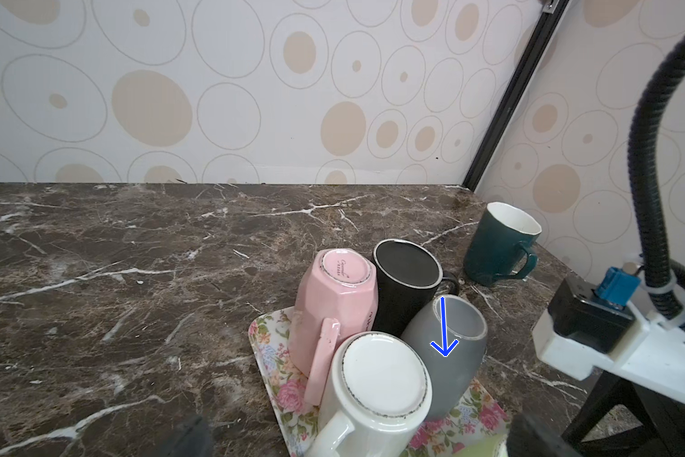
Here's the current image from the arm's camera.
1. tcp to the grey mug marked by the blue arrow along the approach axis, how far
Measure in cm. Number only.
14.3
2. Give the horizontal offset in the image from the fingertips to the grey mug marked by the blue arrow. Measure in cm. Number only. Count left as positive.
-7.9
